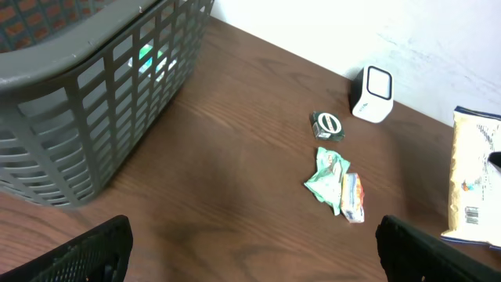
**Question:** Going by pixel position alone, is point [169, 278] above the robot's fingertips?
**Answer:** No.

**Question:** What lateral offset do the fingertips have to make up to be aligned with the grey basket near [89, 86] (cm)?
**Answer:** About 11.4 cm left, I think.

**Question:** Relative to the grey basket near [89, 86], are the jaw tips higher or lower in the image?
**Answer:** In the image, the jaw tips appear lower than the grey basket near [89, 86].

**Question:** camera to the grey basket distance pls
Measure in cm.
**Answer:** Estimated at 17.7 cm.

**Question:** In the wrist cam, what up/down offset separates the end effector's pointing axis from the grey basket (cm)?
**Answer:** Estimate: 2.9 cm up.

